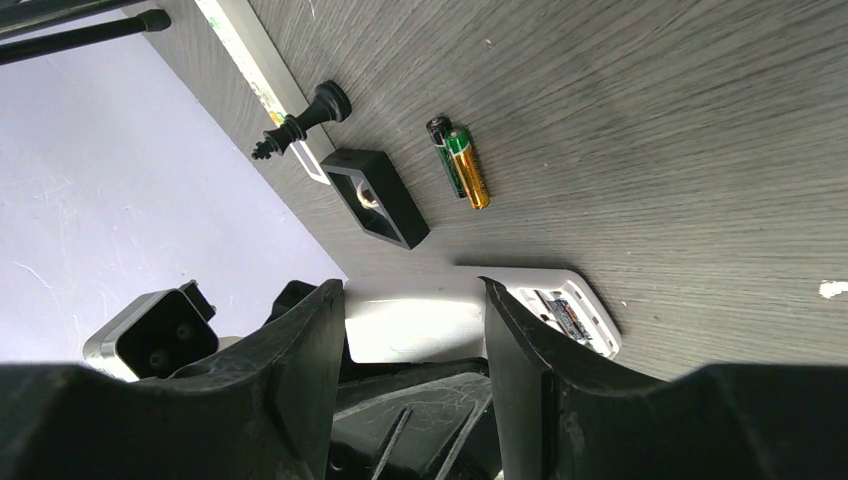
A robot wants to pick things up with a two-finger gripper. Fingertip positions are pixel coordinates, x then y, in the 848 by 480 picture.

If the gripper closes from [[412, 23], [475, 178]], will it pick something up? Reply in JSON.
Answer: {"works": false, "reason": "finger_hits_object"}

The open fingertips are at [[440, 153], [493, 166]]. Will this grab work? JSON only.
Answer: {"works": true}

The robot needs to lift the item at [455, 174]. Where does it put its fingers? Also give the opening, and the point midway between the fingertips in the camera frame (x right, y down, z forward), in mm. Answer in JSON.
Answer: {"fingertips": [[429, 88], [484, 218]], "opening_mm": 77, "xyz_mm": [16, -40, 214]}

